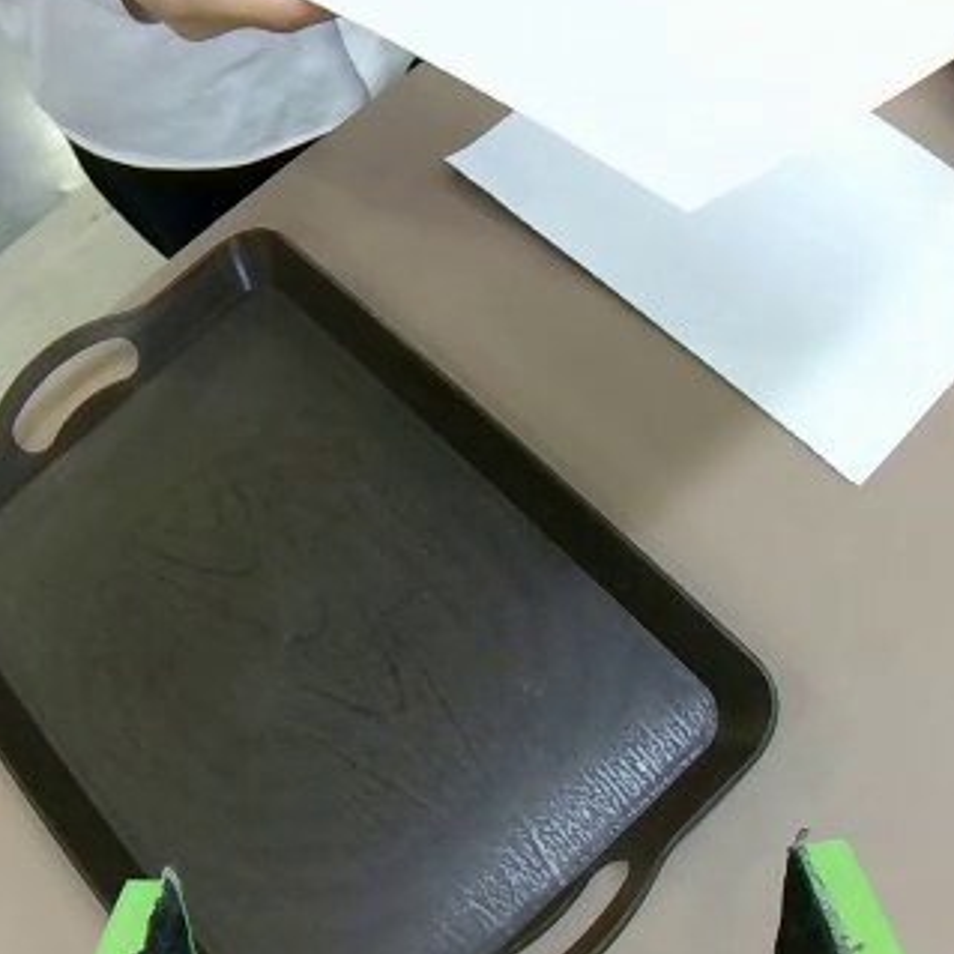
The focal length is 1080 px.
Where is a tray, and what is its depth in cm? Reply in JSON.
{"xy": [291, 638], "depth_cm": 52.0}
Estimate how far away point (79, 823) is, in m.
0.490
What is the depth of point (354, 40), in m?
0.732
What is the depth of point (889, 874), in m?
0.444
